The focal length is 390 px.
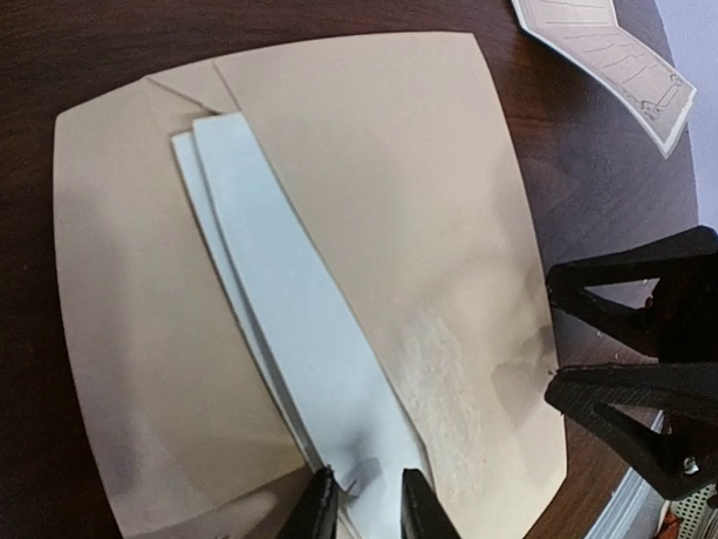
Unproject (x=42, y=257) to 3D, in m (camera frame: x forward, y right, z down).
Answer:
(0.057, -0.059, -0.003)

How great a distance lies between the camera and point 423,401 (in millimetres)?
109

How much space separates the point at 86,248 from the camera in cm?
6.2

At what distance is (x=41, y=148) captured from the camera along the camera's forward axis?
0.183 feet

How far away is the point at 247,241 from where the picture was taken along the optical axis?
0.261 ft

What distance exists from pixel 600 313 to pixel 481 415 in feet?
0.23

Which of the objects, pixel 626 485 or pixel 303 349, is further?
pixel 626 485

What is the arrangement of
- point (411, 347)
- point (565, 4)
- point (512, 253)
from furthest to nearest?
point (565, 4) → point (512, 253) → point (411, 347)

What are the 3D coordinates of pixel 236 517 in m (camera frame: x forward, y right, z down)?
(0.078, -0.030, 0.059)

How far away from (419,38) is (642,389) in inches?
4.89

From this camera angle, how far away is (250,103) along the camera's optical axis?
0.259 ft

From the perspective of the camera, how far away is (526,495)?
152 mm

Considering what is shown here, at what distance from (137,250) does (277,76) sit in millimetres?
49

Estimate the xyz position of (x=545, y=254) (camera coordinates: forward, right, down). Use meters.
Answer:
(0.149, 0.076, -0.006)

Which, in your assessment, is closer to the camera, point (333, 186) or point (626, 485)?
point (333, 186)

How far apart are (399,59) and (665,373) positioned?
12.0cm

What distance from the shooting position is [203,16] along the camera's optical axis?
72mm

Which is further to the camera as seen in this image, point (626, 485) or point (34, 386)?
point (626, 485)

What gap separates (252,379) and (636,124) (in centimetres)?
31.1

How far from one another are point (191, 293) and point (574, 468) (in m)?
0.23

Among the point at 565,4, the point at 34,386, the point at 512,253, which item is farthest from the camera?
the point at 565,4

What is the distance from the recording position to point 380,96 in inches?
3.87

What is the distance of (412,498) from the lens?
7.4cm
